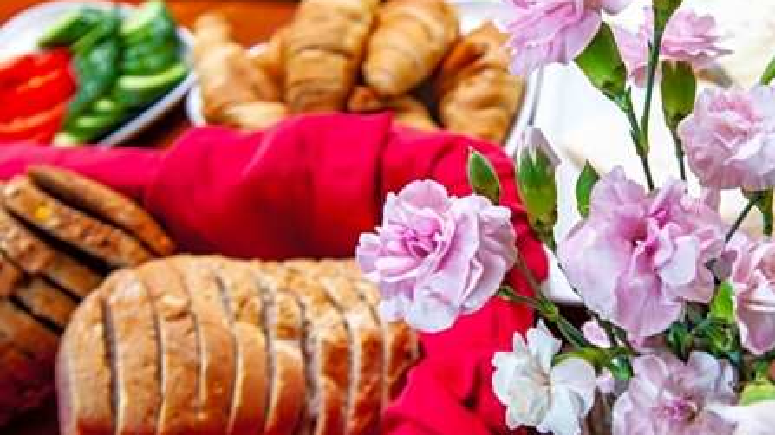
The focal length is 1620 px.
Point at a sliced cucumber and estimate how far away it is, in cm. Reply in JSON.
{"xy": [146, 85], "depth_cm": 90.6}
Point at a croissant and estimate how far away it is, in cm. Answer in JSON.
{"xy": [330, 40], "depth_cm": 87.7}
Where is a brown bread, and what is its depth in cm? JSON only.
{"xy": [245, 356], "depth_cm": 69.2}
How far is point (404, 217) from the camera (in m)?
0.523
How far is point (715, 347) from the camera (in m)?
0.556
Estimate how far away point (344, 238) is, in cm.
75.6
